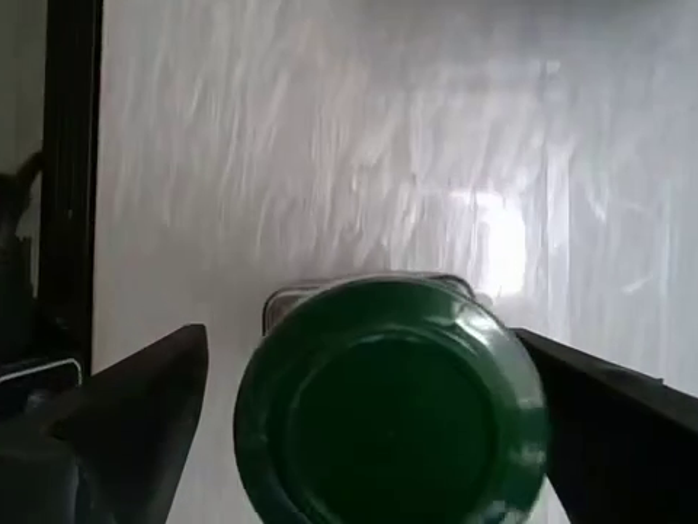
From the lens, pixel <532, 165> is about 0.183 metres away.
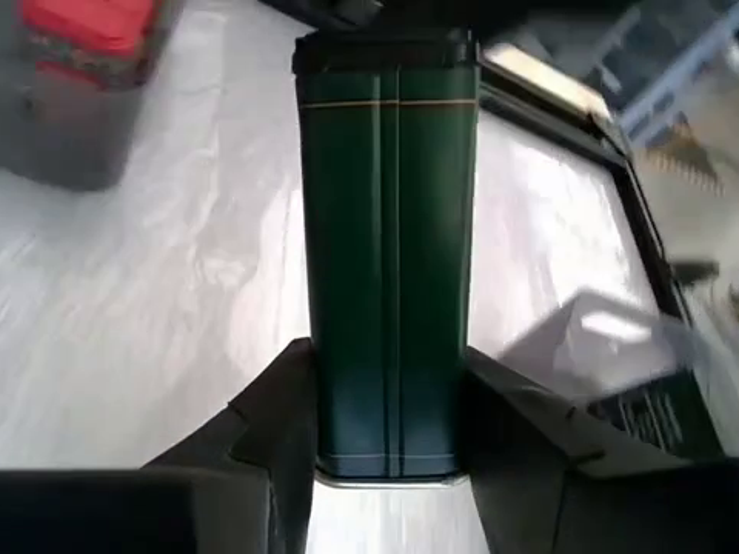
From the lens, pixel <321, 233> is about 0.091 metres away.
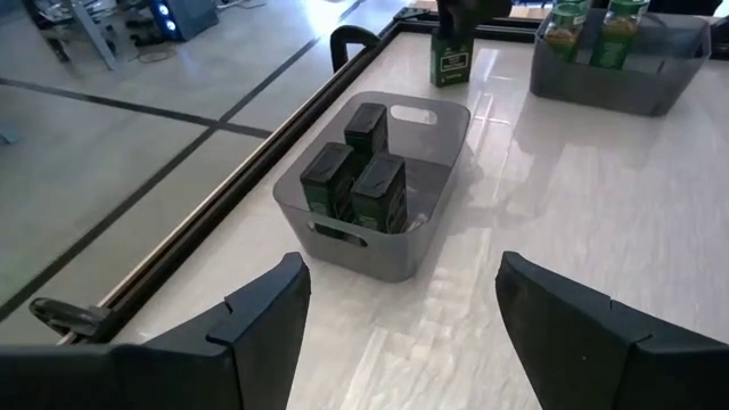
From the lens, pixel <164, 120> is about 2.315 metres away.
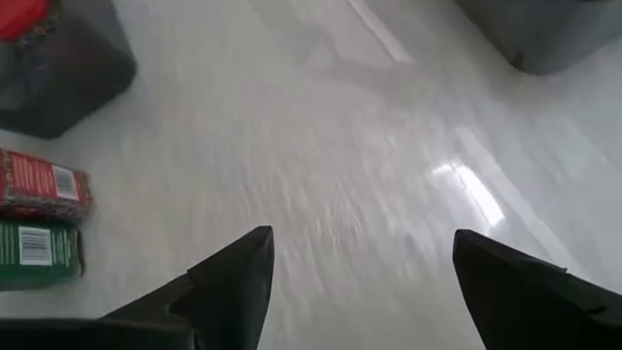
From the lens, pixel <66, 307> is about 0.325 metres away.
